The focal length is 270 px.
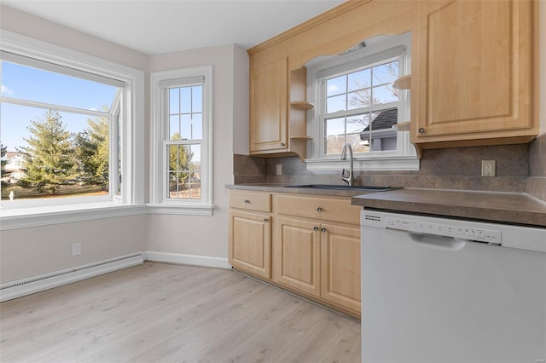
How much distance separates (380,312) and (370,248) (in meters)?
0.28

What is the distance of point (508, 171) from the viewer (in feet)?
5.79

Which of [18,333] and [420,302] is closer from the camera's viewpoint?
[420,302]

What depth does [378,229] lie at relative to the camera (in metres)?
1.22

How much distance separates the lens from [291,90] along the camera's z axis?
2.72 meters

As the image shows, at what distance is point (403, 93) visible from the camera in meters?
2.26

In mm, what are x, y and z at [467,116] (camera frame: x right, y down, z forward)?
(1176, -396, 1622)

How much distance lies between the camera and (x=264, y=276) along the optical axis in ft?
8.13

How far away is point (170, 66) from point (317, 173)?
2166 millimetres

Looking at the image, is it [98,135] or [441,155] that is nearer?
[441,155]

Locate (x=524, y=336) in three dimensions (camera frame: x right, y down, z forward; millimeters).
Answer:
(827, 510, 881)

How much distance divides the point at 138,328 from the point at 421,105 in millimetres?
2426

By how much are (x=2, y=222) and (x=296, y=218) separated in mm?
2485

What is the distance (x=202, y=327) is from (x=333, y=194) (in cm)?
130

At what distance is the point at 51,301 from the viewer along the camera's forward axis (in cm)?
223

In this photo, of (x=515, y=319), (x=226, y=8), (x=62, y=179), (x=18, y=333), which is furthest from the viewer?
(x=62, y=179)

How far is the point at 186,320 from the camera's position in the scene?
75.4 inches

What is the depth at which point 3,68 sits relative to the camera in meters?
2.48

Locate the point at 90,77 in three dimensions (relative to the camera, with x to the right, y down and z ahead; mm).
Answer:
(-1983, -1138, 2914)

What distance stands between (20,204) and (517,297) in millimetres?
3659

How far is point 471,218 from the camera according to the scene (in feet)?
3.26

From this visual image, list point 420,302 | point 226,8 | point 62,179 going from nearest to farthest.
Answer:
point 420,302 < point 226,8 < point 62,179

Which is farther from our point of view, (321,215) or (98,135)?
(98,135)
